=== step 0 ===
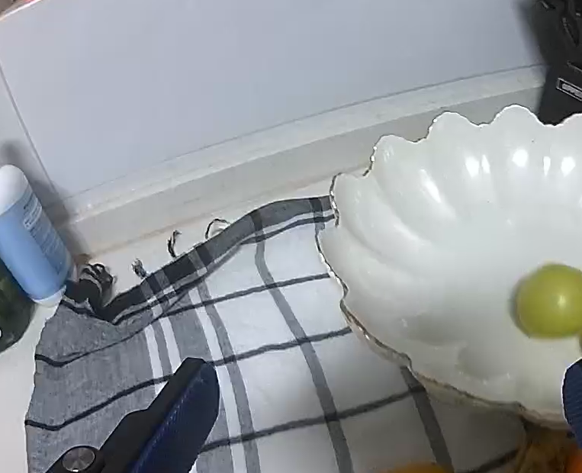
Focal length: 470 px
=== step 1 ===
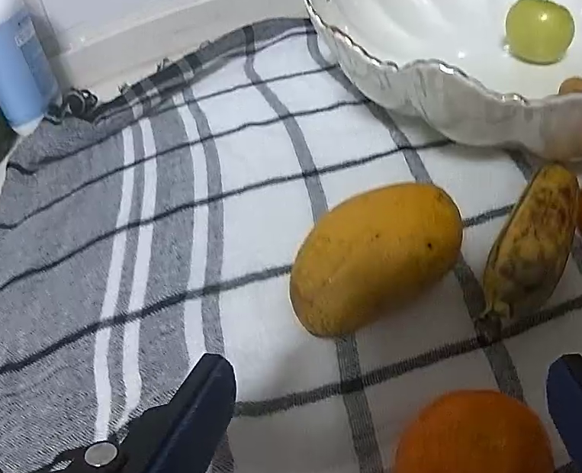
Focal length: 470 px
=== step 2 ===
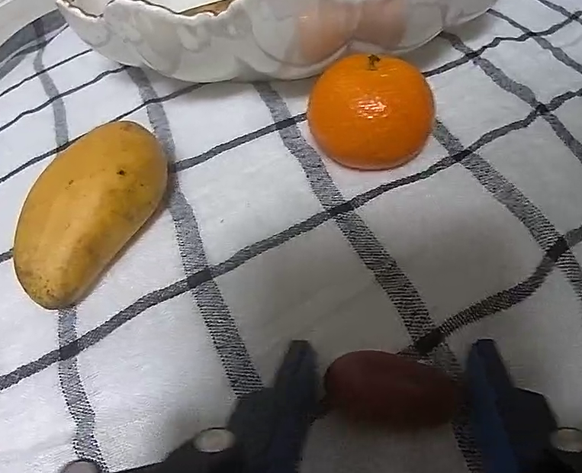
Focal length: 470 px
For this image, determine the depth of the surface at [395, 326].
0.134m.

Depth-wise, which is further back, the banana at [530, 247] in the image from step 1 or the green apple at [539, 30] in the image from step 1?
The green apple.

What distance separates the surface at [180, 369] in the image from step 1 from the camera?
0.184m.

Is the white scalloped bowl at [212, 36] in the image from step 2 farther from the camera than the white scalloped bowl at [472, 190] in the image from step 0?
No.

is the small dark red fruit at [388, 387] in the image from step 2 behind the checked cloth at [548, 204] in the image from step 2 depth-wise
No.

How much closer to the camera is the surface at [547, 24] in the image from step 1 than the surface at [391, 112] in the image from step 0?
0.192m.

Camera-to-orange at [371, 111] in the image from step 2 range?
0.155m.

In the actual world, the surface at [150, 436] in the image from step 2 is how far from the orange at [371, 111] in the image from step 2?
0.125m.

